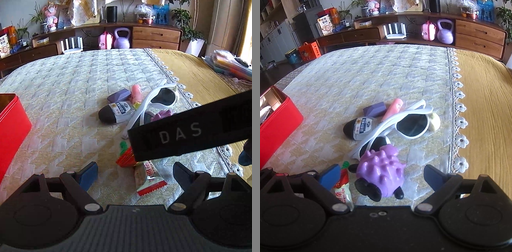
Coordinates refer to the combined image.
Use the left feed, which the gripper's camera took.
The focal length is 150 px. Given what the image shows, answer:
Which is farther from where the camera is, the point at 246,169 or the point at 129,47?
the point at 129,47

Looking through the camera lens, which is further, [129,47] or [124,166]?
[129,47]

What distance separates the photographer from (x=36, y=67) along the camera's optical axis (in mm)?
384

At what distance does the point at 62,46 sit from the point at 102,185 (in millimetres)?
1775

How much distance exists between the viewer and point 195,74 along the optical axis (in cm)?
35.1

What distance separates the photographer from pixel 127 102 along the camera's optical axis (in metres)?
0.225

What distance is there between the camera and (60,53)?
143.8cm

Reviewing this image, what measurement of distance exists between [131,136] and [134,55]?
42.4 centimetres

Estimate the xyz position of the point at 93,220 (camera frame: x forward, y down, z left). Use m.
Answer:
(0.051, 0.039, 0.014)

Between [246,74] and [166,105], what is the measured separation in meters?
0.398

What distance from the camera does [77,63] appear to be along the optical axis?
0.387 m

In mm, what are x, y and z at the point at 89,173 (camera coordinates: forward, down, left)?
(117, 40, 31)

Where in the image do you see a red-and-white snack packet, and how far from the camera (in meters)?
(149, 177), 0.139 meters

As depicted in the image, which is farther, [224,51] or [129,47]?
[129,47]

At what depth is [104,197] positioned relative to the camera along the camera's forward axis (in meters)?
0.137

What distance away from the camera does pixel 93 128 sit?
206mm

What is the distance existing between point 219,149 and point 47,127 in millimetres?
259

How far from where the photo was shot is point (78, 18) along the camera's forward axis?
1.298 m
